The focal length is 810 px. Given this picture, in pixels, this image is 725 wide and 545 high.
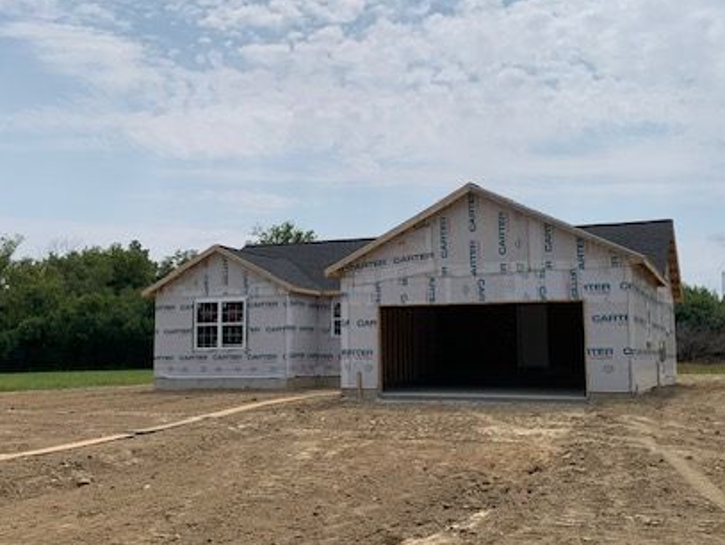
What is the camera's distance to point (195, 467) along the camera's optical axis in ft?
33.2

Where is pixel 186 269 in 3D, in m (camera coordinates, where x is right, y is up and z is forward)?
(-5.53, 0.08, 25.51)

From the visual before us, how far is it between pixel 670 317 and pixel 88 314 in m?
35.0

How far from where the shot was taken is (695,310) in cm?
4240

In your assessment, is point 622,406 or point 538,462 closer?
point 538,462

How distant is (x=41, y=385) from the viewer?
2998 cm

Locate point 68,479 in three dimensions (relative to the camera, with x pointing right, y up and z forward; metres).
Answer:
(-3.41, -2.41, 9.48)

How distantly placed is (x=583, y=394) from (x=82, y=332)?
35954 mm

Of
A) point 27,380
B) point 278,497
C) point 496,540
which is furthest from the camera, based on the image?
point 27,380

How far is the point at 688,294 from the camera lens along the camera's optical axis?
4735cm

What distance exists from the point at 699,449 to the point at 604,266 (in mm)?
7610

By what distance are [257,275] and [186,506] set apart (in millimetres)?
17002

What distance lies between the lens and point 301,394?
2209 centimetres

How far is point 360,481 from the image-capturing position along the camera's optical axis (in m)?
8.83

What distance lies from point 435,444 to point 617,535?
17.6 ft

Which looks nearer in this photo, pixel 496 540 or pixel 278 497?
pixel 496 540

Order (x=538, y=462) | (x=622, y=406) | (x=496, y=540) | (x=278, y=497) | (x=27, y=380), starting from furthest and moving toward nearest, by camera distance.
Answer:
1. (x=27, y=380)
2. (x=622, y=406)
3. (x=538, y=462)
4. (x=278, y=497)
5. (x=496, y=540)

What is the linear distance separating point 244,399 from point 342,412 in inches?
192

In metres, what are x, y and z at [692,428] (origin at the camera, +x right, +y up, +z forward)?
(5.30, -2.51, 12.83)

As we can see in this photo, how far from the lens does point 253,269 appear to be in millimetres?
24444

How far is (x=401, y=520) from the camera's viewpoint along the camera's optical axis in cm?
708

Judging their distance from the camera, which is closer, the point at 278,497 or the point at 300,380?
the point at 278,497

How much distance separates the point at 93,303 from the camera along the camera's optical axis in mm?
49341
